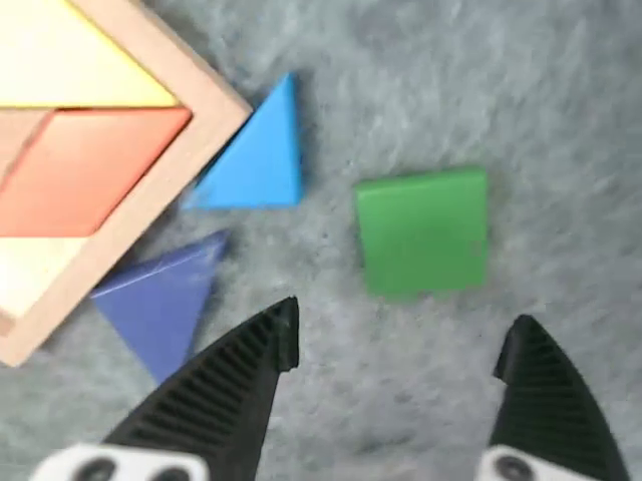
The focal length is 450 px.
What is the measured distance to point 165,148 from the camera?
119 millimetres

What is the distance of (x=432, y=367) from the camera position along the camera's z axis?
159 mm

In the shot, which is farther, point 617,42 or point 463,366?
point 463,366

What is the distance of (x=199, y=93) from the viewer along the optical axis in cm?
11.2

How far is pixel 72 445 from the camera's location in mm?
181

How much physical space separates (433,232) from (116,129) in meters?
0.087

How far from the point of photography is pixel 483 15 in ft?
0.360

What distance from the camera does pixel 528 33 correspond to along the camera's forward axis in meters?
0.111

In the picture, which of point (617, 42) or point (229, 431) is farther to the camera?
point (617, 42)

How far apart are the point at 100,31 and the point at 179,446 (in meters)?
0.092

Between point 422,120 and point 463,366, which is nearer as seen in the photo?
point 422,120

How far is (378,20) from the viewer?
0.111m

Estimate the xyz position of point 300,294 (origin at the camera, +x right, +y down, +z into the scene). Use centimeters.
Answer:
(-0.5, 1.9, 14.8)

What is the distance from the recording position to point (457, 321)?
15.0 centimetres

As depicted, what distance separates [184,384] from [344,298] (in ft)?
0.223

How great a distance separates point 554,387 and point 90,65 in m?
0.124

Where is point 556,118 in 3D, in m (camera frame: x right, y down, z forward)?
(0.063, -0.030, 0.120)

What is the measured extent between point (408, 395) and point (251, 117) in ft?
0.368

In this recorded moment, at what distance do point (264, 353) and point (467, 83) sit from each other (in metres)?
0.084

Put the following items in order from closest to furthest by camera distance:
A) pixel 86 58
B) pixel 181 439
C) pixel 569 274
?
pixel 181 439
pixel 86 58
pixel 569 274

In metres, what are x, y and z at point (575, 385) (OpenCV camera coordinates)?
(0.052, 0.030, 0.092)

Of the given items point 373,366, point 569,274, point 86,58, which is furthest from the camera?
point 373,366

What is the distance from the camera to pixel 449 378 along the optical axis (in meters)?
0.160
